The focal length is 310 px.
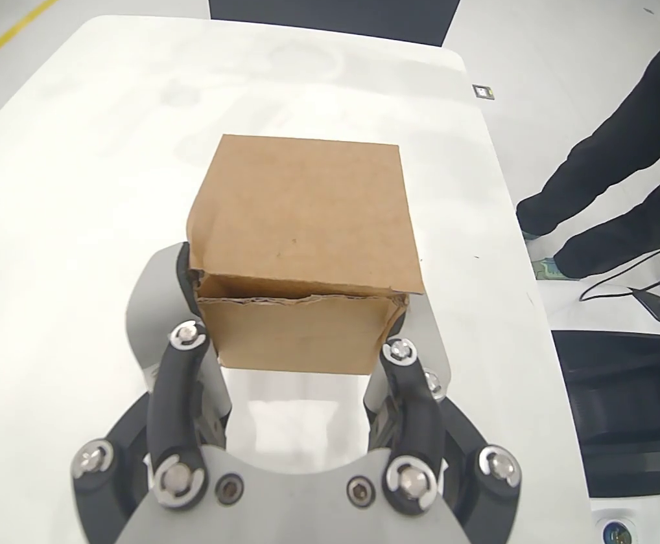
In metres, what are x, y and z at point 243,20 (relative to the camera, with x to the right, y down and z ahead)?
(-0.266, -0.787, 0.917)

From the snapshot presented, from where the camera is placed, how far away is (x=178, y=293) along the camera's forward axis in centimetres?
9.3

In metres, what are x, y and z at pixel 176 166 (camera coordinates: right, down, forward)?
(-0.159, -0.110, 0.304)

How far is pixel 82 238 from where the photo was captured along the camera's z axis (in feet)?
0.817

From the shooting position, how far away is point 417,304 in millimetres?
108

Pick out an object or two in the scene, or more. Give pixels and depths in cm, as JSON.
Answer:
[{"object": "carton", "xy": [305, 207], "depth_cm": 11.7}]

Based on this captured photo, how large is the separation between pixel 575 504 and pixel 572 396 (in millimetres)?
570

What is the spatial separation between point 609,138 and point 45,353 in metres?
1.223

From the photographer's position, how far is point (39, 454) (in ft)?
0.561

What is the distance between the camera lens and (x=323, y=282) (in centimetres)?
9.8

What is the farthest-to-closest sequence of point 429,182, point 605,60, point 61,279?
point 605,60, point 429,182, point 61,279

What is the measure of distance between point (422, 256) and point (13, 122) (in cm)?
47.8

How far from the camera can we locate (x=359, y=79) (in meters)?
0.420

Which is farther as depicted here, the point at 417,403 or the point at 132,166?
the point at 132,166

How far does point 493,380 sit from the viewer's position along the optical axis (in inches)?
9.57

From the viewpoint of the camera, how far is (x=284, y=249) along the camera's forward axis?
105 mm

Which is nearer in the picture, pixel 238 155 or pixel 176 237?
pixel 238 155

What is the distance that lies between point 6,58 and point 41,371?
7.517 feet
